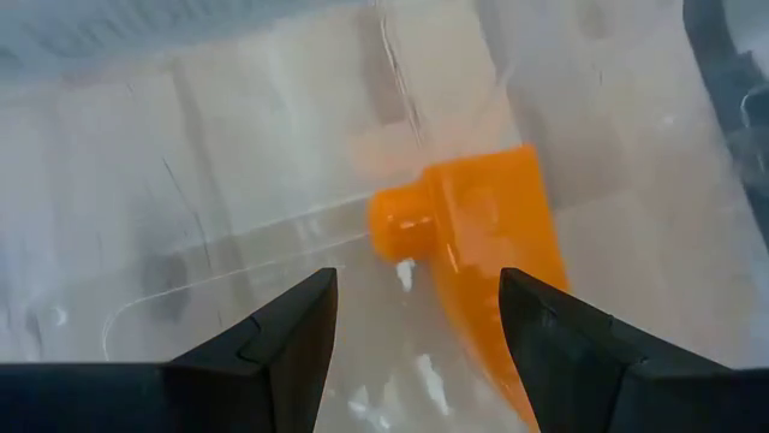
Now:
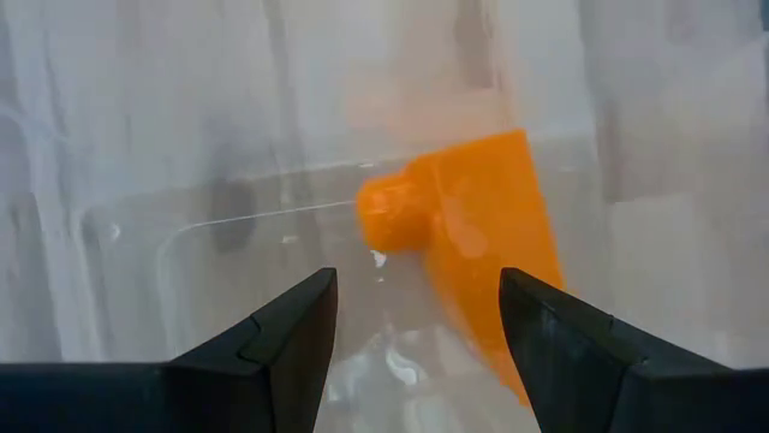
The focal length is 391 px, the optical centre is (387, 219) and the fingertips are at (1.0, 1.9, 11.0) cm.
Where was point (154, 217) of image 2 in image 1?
[94, 299]
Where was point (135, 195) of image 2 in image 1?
[74, 281]
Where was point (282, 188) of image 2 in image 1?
[211, 255]
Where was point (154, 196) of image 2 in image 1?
[92, 279]
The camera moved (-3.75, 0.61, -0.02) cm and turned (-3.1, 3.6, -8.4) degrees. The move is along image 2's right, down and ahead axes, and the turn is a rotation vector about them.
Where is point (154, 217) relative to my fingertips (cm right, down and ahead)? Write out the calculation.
Match in image 1: (94, 299)
Lens distortion: small
Corrected for the turn = (94, 299) rotated by (3.1, -3.6, 8.4) degrees = (48, 234)
Parallax in x = 48 - 154 = -106 px
Pixels from centre = 48 - 387 = -339 px
Depth = (focal length * move right - pixels from centre * move ahead) / parallax = (391 * (-3.75) - (-339) * (-0.02)) / (-106) = (-1466.25 - 6.78) / (-106) = -1473.03 / (-106) = 13.9 cm
Right of the camera = (x - centre x) * depth / focal length = (154 - 387) * 13.9 / 391 = -8.3 cm
Down from the camera = (y - centre y) * depth / focal length = (217 - 219) * 13.9 / 391 = -0.1 cm
From the fingertips = (right, down, depth) - fingertips = (-8.3, -0.1, 13.9) - (1.0, 1.9, 11.0) = (-9.3, -2.0, 2.9) cm
Between the fingers? no
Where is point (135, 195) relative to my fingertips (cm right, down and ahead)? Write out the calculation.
Match in image 1: (74, 281)
Lens distortion: small
Corrected for the turn = (74, 281) rotated by (3.1, -3.6, 8.4) degrees = (28, 212)
Parallax in x = 28 - 135 = -107 px
Pixels from centre = 28 - 387 = -359 px
Depth = (focal length * move right - pixels from centre * move ahead) / parallax = (391 * (-3.75) - (-359) * (-0.02)) / (-107) = (-1466.25 - 7.18) / (-107) = -1473.43 / (-107) = 13.8 cm
Right of the camera = (x - centre x) * depth / focal length = (135 - 387) * 13.8 / 391 = -8.9 cm
Down from the camera = (y - centre y) * depth / focal length = (195 - 219) * 13.8 / 391 = -0.8 cm
From the fingertips = (right, down, depth) - fingertips = (-8.9, -0.8, 13.8) - (1.0, 1.9, 11.0) = (-9.9, -2.7, 2.8) cm
Between the fingers? no
